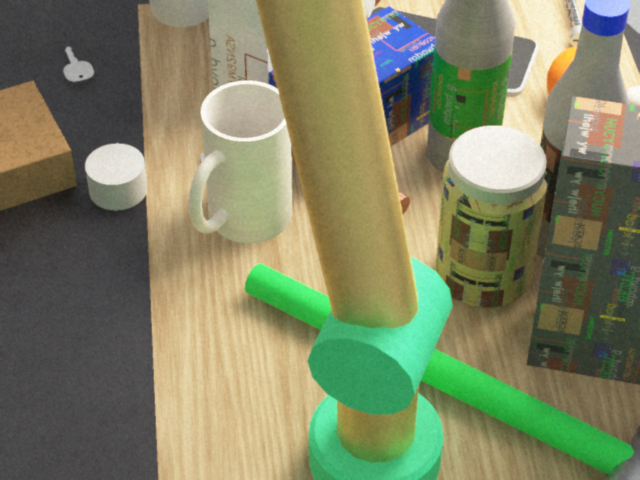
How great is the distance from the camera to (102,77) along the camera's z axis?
1300 mm

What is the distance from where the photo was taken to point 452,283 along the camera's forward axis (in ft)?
3.644

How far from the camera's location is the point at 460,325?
111.0 cm

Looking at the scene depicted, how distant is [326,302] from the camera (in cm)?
109.1

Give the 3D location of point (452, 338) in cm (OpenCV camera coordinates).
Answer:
(9.8, 7.3, 110.1)

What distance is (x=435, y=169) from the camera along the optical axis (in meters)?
1.223

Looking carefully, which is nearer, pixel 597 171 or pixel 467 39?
pixel 597 171

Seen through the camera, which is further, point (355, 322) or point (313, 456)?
point (313, 456)

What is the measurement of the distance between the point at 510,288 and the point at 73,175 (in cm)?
36.3

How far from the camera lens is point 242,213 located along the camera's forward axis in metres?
1.142

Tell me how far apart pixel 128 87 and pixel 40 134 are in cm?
12.5

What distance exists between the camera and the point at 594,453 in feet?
3.305

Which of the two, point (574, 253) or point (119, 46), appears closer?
point (574, 253)

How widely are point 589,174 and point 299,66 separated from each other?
0.845 ft

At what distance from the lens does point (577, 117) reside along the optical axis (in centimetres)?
95.4

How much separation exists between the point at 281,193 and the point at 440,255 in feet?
0.434

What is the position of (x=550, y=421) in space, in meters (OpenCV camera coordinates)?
(0.158, 0.124, 1.020)
